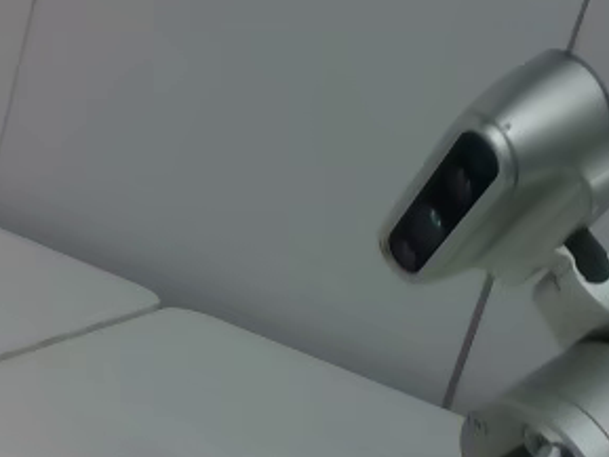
(1) Depth estimate for the surface at column 578, row 154, please. No need to be exact.
Solution: 423 mm.
(2) Looking at this photo, would you say the surface at column 60, row 447 is nearer to the camera than the surface at column 89, row 9? Reply YES or NO.
Solution: YES.
(3) Let me know the depth of the surface at column 17, row 314. No need to be exact.
Solution: 758 mm.
(4) Checking: how far is the surface at column 100, row 323 from my camera right now? No need to be exact.
Solution: 790 mm.
(5) How far does the camera sit from the surface at column 129, row 70? No need to be exact.
Solution: 889 mm.
(6) Please report the distance between the lens and the surface at column 441, row 405. No need to be exact.
Solution: 844 mm.
